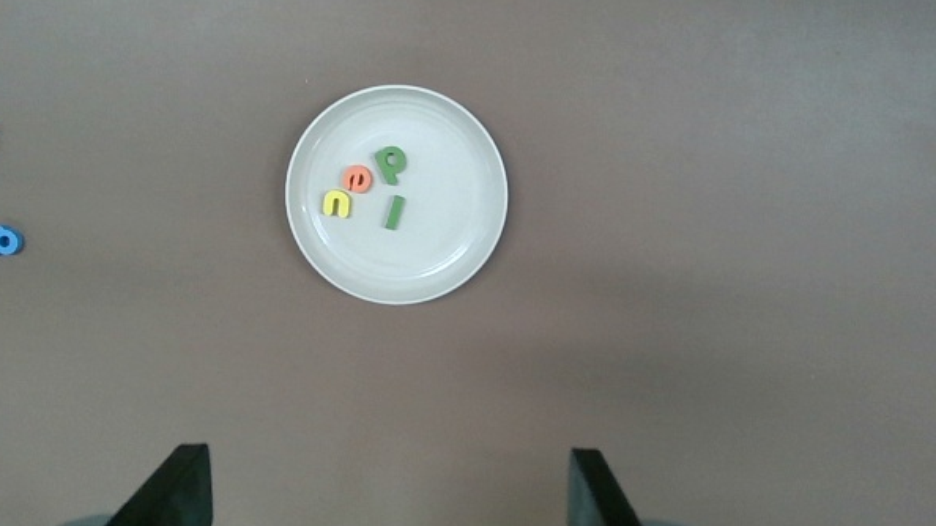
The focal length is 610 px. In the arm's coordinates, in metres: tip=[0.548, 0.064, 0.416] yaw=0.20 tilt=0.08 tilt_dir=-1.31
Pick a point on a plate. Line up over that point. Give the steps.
Plate: at (412, 229)
Spot straight below the gripper: (417, 217)
Gap right in the picture ≈ -0.005 m
Gap up in the picture ≈ -0.011 m
Picture right, in the arm's axes = (cos(yaw), sin(yaw)) = (cos(0.20), sin(0.20)) = (0.980, 0.199)
Picture up, in the arm's axes = (-sin(yaw), cos(yaw)) = (-0.199, 0.980)
Move = gap right × picture right + gap up × picture up = -0.005 × (0.980, 0.199) + (-0.011) × (-0.199, 0.980) = (-0.003, -0.012) m
Target = tip + move = (0.548, 0.064) + (-0.003, -0.012) = (0.545, 0.052) m
Distance to move = √((-0.003)² + (-0.012)²) = 0.012 m
Lined up to begin with (within 0.02 m)? 0.012 < 0.02, so yes
